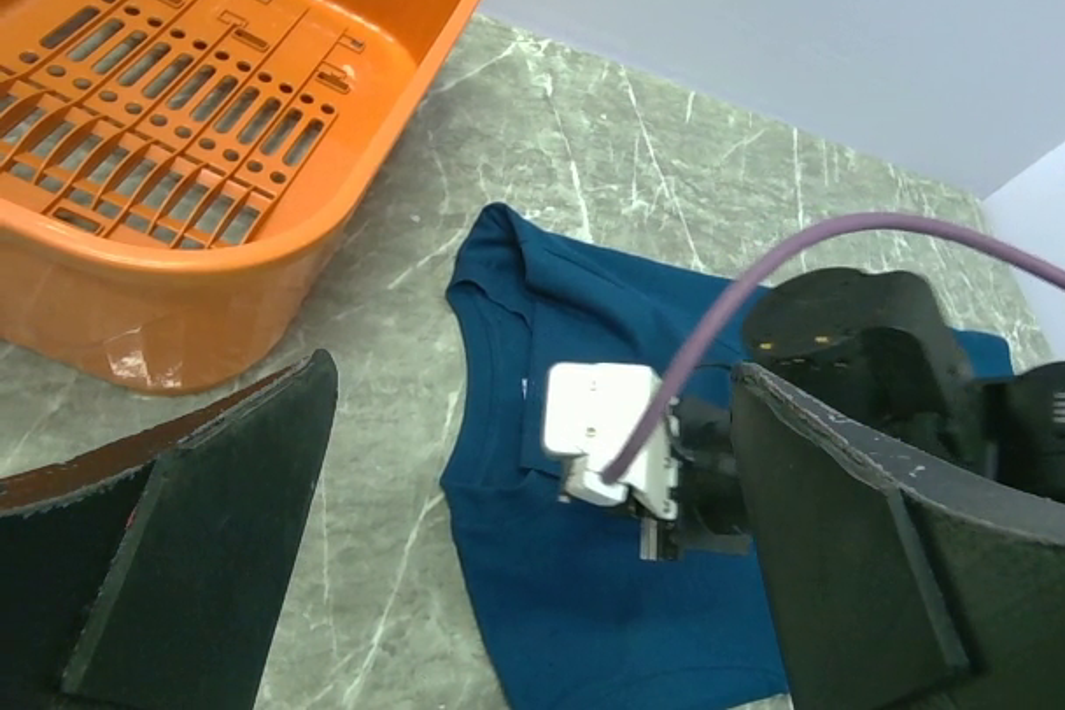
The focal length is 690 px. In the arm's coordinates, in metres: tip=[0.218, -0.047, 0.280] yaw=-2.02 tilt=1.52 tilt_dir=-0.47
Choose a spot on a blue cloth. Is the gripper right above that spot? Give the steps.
Blue cloth: at (589, 626)
Going straight down, the gripper lands at: (316, 612)
Offset right in the picture ~ 0.153 m
Offset up in the picture ~ 0.007 m (as if seen from straight overhead; perspective puts the point's pixel below the landing spot)
Picture right, in the arm's axes = (cos(yaw), sin(yaw)) = (cos(-2.02), sin(-2.02)) = (-0.434, -0.901)
Picture up, in the arm's axes = (-sin(yaw), cos(yaw)) = (0.901, -0.434)
Move = offset right * picture right + offset up * picture up = 0.153 * (-0.434, -0.901) + 0.007 * (0.901, -0.434) = (-0.060, -0.141) m
Goal = tip + move = (0.218, -0.047) + (-0.060, -0.141) = (0.158, -0.188) m
Distance to move = sqrt((-0.060)**2 + (-0.141)**2) = 0.153 m
Lined up (within 0.02 m)? 0.153 >= 0.02, so no
